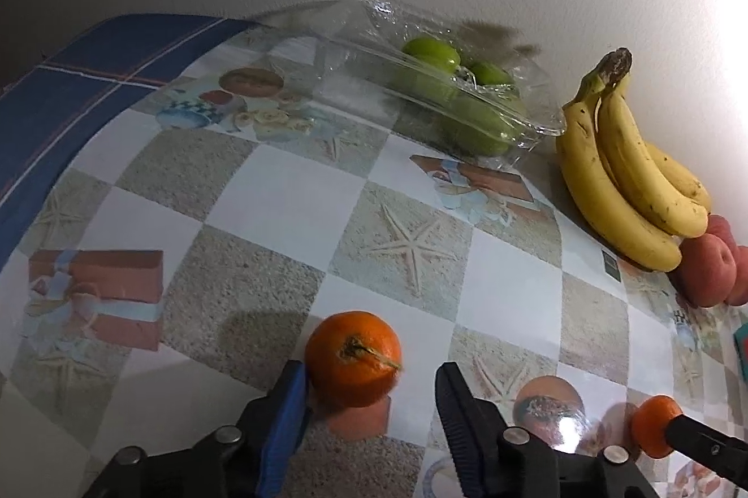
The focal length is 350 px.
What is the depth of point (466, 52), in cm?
25.2
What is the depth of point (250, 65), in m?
0.24
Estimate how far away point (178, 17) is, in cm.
27.8
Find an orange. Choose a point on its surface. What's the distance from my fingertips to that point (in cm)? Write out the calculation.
Where the fingertips would meet: at (367, 368), depth ≈ 13.1 cm
Orange: at (354, 358), depth ≈ 11.6 cm
Ahead = object depth − fingertip depth = 11.6 − 13.1 = -1.5 cm
Right of the fingertips ≈ -0.4 cm
Down from the fingertips ≈ -0.7 cm
Total distance = √(ahead² + right² + down²) = √((-1.5)² + (-0.4)² + (-0.7)²) = 1.7 cm
